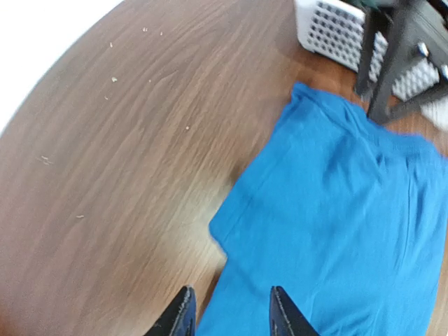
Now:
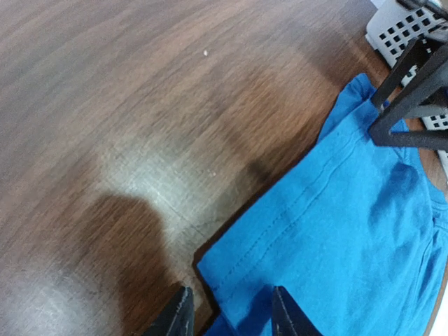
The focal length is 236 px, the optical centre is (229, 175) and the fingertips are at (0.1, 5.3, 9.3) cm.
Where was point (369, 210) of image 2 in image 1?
[322, 177]
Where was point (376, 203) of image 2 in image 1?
[327, 170]
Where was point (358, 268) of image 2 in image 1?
[318, 218]
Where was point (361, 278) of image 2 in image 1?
[322, 224]
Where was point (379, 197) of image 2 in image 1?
[328, 165]
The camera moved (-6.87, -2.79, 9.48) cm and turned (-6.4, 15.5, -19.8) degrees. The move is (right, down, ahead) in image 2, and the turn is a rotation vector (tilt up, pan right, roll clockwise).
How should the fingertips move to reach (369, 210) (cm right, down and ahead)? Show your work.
Same point in image 1: (322, 177)
Lens distortion: too large to triangulate
Depth by eye ≈ 13.5 cm
Right of the camera ≈ 9.1 cm
Down from the camera ≈ 2.3 cm
From the fingertips = (right, down, depth) − fingertips = (9.1, 2.3, 13.5) − (0.1, 5.3, 9.3) = (9.0, -3.0, 4.2) cm
Would the fingertips close on that exact spot? no
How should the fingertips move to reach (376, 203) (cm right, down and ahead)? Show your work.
Same point in image 1: (327, 170)
Lens distortion: too large to triangulate
Depth by eye ≈ 13.8 cm
Right of the camera ≈ 10.0 cm
Down from the camera ≈ 1.9 cm
From the fingertips = (right, down, depth) − fingertips = (10.0, 1.9, 13.8) − (0.1, 5.3, 9.3) = (9.9, -3.4, 4.5) cm
Would the fingertips close on that exact spot? no
